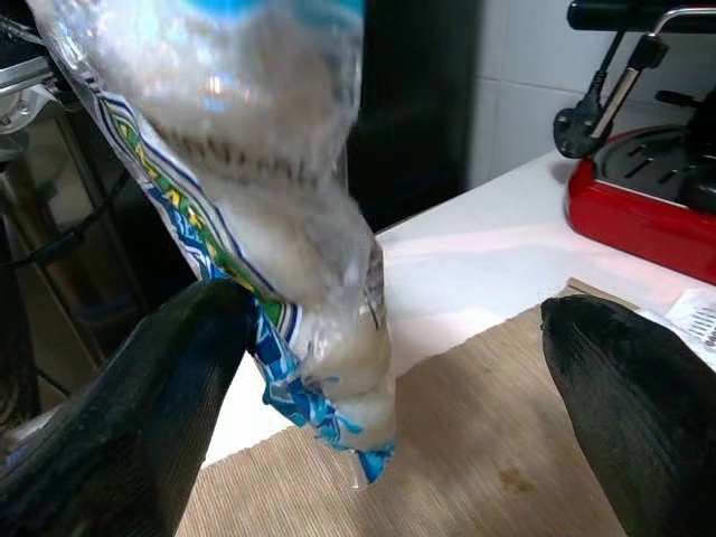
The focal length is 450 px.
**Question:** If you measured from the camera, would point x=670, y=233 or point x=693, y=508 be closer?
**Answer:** point x=693, y=508

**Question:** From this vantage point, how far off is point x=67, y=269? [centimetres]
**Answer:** around 38.0 centimetres

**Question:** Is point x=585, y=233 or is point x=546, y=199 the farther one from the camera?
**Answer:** point x=546, y=199

